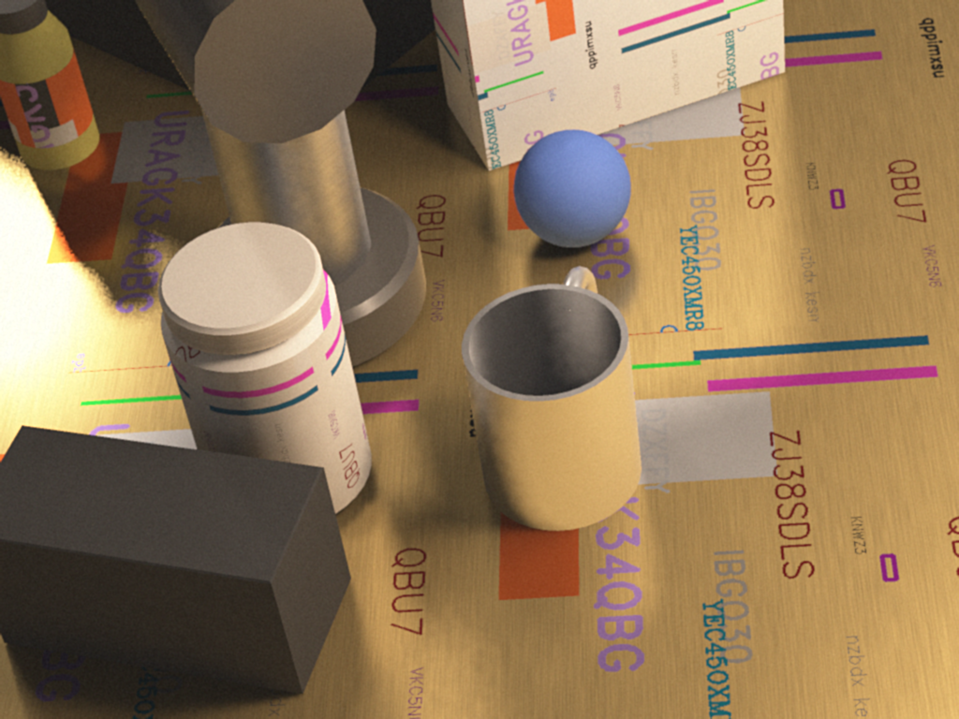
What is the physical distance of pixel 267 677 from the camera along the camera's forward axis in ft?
2.948

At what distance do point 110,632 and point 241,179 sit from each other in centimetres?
21.1

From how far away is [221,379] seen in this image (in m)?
0.895

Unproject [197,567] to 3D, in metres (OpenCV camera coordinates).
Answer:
(-0.110, 0.082, 0.860)

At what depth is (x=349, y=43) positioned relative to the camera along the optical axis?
92.6cm

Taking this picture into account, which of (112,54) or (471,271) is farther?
(112,54)

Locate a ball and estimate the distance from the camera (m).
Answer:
[572,188], 1.036 m

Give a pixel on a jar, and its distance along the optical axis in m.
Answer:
[264,353], 0.891 m

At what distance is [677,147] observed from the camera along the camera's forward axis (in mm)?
1122

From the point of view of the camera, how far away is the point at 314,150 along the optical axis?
0.970m

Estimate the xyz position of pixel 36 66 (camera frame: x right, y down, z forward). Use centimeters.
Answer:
(-22.6, -15.0, 112.4)

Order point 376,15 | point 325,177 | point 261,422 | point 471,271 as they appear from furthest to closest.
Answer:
1. point 376,15
2. point 471,271
3. point 325,177
4. point 261,422

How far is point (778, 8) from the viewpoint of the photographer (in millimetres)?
1125

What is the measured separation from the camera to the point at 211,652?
89.8 centimetres

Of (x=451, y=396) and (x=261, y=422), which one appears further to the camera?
(x=451, y=396)

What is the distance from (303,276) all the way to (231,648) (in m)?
0.154

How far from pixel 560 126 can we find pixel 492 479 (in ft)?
0.811

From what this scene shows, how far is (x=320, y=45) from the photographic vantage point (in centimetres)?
92.0

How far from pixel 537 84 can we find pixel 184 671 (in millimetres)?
360
